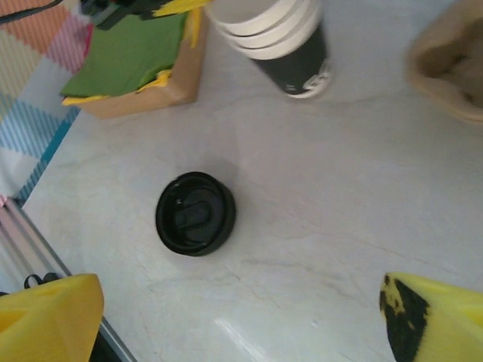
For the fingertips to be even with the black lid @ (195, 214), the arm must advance 231 millimeters.
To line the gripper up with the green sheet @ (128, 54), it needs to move 159 millimeters to the left.
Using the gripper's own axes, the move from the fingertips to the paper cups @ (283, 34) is 35 millimeters to the right, 60 millimeters up and 205 millimeters forward.
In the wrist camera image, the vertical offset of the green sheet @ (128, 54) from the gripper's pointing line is 24 millimeters up.
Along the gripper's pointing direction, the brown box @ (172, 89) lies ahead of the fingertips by 341 millimeters.
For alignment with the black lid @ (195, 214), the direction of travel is left.
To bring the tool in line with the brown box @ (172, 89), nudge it left.
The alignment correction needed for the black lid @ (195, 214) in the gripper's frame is 48 millimeters to the left and 130 millimeters down.
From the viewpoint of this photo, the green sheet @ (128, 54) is 452 millimeters away.
